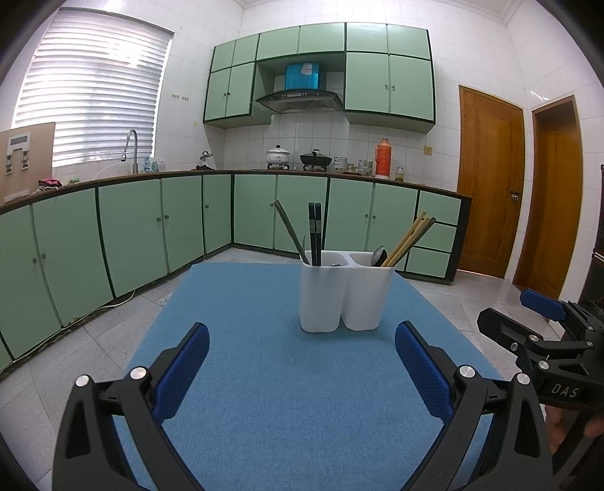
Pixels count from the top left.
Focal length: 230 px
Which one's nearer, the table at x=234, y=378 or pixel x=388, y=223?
The table at x=234, y=378
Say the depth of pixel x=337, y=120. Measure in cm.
205.2cm
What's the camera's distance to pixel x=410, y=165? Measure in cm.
196.5cm
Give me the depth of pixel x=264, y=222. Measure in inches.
82.7in
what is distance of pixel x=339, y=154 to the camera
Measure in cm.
216.6cm
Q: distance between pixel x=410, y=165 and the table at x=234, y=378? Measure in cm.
231.4cm
